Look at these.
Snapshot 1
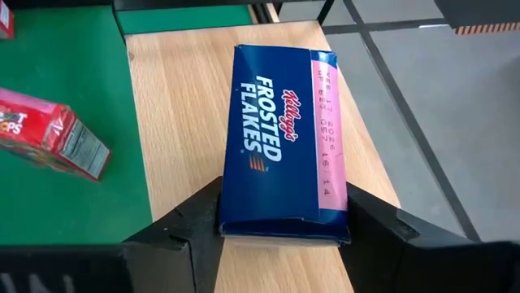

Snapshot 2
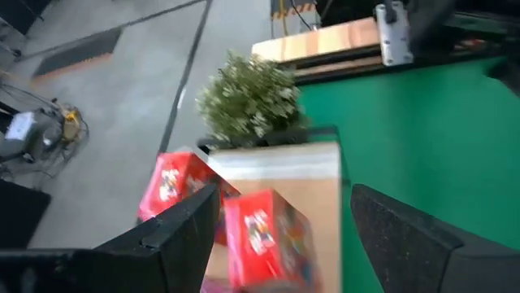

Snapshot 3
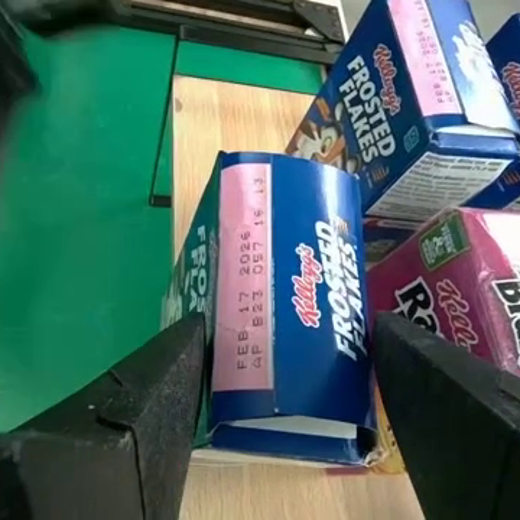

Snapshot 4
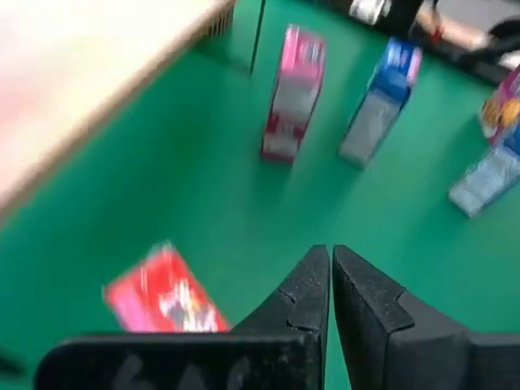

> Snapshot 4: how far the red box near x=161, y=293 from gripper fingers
About 110 mm straight-line.
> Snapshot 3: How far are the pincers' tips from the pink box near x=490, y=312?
Around 54 mm to the pink box near x=490, y=312.
